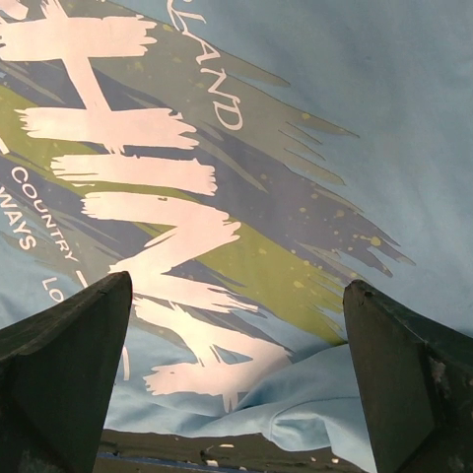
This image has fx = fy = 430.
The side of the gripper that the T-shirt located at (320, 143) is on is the right.
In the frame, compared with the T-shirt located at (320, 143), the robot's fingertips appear lower.
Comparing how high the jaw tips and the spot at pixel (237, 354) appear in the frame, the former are higher.
